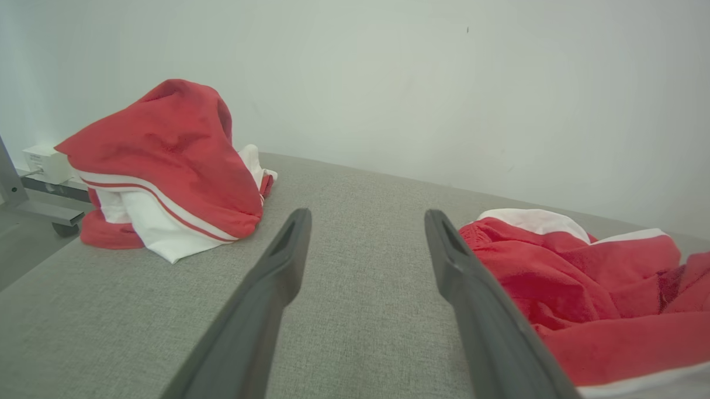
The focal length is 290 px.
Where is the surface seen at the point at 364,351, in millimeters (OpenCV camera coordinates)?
(7, 112, 202)

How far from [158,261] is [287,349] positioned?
0.494 ft

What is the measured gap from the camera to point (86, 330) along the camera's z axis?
19.1 centimetres

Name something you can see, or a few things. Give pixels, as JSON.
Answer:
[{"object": "small white box", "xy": [42, 162]}]

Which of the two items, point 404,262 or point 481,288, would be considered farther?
point 404,262

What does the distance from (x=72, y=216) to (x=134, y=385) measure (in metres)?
0.736

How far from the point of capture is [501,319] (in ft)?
0.205

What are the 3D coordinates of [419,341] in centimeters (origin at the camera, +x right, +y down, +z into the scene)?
(5.0, 10.9, 21.2)

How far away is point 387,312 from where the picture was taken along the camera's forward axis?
23.0 centimetres

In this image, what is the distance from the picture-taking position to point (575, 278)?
21.9 cm

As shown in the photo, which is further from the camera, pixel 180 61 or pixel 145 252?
pixel 180 61

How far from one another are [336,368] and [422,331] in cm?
7.4

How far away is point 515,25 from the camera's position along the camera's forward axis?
1.715 ft

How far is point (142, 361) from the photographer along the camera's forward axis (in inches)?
7.01

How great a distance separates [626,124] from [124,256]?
87.0 centimetres

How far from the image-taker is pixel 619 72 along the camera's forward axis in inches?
20.92

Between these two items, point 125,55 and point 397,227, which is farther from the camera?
point 125,55

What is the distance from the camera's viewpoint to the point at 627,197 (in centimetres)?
63.0
